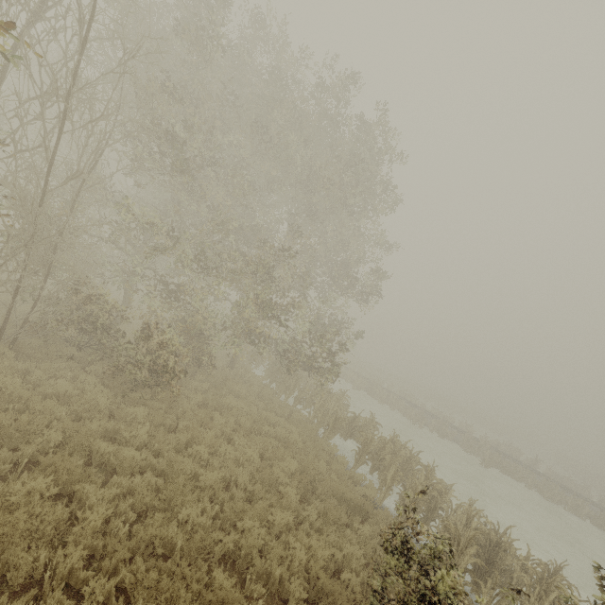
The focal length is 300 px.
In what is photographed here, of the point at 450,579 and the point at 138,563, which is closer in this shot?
the point at 450,579

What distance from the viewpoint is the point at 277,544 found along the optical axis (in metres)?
6.36

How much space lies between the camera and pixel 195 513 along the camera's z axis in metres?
5.98

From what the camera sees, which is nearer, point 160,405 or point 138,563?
point 138,563

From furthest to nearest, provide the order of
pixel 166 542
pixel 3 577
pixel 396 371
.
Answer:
pixel 396 371 → pixel 166 542 → pixel 3 577

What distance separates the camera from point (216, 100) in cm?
1140

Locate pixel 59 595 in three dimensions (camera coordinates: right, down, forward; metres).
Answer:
(-3.24, 3.90, 4.03)

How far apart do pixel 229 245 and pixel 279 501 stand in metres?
11.2

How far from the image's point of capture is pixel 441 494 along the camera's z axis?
11.4 m

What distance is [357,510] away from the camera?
29.3 feet

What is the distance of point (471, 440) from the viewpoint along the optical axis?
2645 cm

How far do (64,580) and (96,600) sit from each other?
0.52m

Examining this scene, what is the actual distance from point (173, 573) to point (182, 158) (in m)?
10.5

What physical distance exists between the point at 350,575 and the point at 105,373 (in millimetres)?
8579

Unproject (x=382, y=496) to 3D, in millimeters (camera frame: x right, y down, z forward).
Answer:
(2810, 6833, 10641)

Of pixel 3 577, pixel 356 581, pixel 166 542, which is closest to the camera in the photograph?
pixel 3 577

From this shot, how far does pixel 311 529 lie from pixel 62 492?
5.35 meters

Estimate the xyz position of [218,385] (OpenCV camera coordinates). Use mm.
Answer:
(-3749, 3706, 13555)

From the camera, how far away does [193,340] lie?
13938 mm

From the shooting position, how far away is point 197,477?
7.45 meters

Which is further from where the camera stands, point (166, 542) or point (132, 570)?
point (166, 542)
